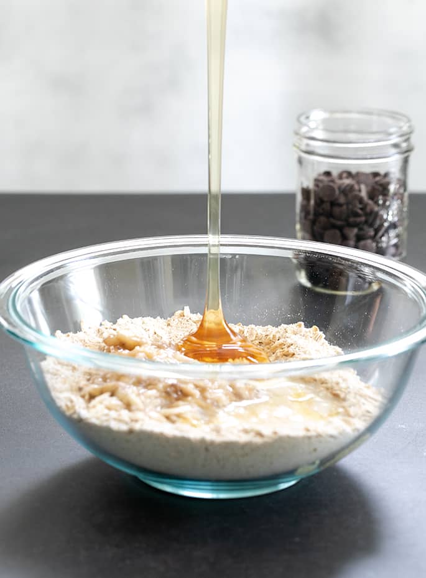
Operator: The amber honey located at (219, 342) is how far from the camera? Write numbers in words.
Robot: twenty-six inches
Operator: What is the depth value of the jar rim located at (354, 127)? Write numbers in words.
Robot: forty inches
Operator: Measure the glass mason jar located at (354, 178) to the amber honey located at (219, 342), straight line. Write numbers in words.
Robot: eleven inches
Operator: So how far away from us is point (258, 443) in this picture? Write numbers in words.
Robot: twenty-two inches
